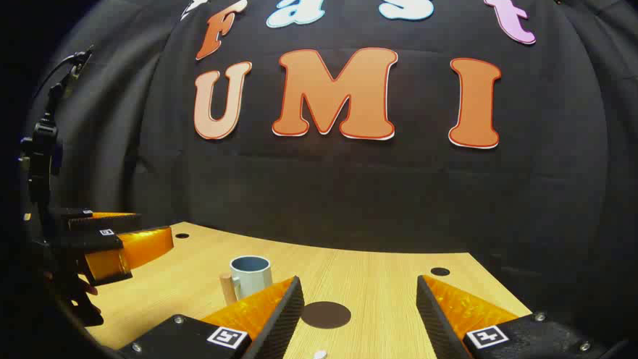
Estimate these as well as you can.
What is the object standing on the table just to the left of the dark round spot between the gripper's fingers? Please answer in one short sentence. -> It is a mug.
Depth check: which is nearer the camera, the coaster near (325, 315) or the spot at (182, 132)? -> the coaster near (325, 315)
How much distance separates the camera from the spot at (347, 230)? -> 65.9 centimetres
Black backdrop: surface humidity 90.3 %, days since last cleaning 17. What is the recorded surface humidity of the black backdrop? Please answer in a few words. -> 90.3 %
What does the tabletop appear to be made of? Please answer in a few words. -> Light-coloured wood
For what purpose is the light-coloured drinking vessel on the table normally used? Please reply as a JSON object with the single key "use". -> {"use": "holding beverages for drinking"}
